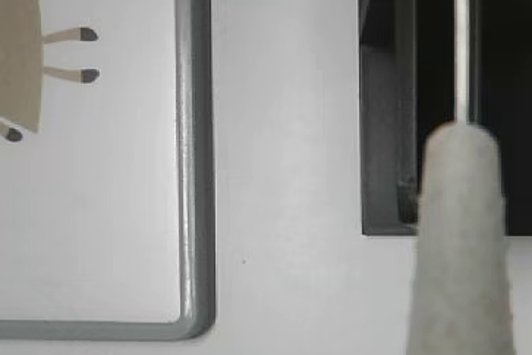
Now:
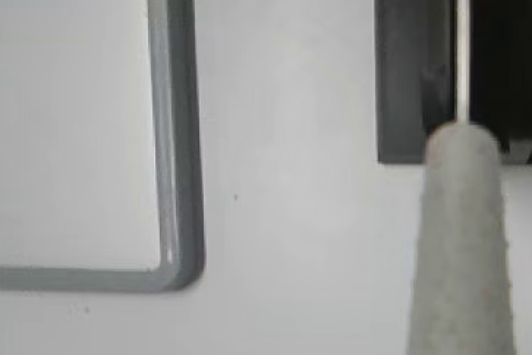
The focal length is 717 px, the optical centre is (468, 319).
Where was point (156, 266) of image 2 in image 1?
[176, 318]
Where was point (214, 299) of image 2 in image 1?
[223, 347]
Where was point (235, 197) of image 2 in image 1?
[243, 262]
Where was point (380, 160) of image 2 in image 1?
[364, 232]
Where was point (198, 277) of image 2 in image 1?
[210, 328]
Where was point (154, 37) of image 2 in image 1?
[181, 136]
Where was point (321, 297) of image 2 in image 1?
[313, 344]
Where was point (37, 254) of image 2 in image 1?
[74, 310]
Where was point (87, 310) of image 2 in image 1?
out of view
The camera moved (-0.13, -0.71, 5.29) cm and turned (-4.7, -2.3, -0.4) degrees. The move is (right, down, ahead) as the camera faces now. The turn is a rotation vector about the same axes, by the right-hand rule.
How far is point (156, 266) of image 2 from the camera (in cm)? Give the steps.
Same point in image 1: (176, 318)
Lens distortion: small
With the camera's turn undone = (176, 318) rotated by (4.7, 2.3, 0.4) degrees = (208, 258)
Parallax in x = 208 - 156 = 52 px
Pixels from centre = 208 - 468 = -260 px
Depth = (focal length * move right - pixels from centre * move ahead) / parallax = (717 * (-0.13) - (-260) * 5.29) / 52 = (-93.21 - (-1375.4)) / 52 = 1282.19 / 52 = 24.7 cm
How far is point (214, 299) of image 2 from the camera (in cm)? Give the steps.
Same point in image 1: (223, 347)
Lens distortion: small
With the camera's turn undone = (223, 347) rotated by (4.7, 2.3, 0.4) degrees = (255, 287)
Parallax in x = 255 - 214 = 41 px
Pixels from centre = 255 - 468 = -213 px
Depth = (focal length * move right - pixels from centre * move ahead) / parallax = (717 * (-0.13) - (-213) * 5.29) / 41 = (-93.21 - (-1126.77)) / 41 = 1033.56 / 41 = 25.2 cm
